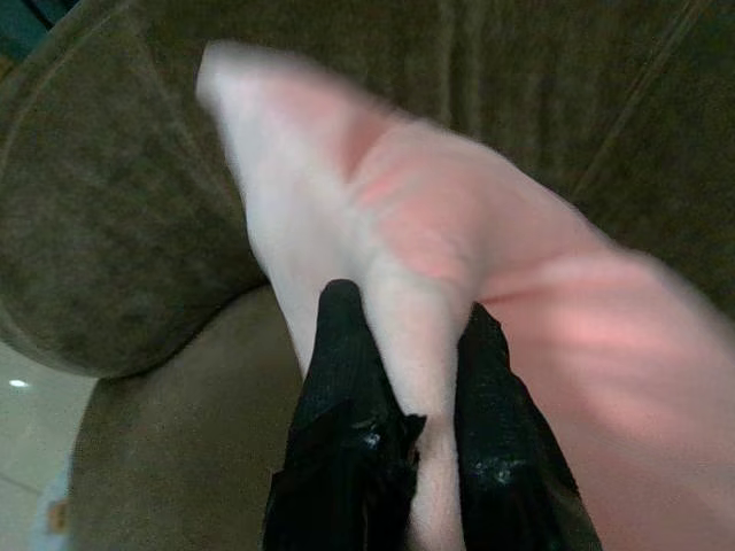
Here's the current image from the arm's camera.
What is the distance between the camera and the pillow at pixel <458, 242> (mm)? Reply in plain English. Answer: 73 millimeters from the camera.
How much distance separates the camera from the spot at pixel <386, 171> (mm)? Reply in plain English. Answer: I'd say 96 millimeters.
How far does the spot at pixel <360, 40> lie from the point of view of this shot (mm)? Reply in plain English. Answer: About 372 millimeters.
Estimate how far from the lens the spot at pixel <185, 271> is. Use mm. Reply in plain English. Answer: I'd say 541 millimeters.
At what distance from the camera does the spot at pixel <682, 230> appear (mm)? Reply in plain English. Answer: I'd estimate 291 millimeters.
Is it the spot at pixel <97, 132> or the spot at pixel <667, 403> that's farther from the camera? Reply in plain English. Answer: I'd go with the spot at pixel <97, 132>.
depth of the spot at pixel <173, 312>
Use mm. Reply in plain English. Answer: It's about 572 millimeters away.
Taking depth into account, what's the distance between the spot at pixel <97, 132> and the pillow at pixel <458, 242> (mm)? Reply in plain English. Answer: That's roughly 479 millimeters.
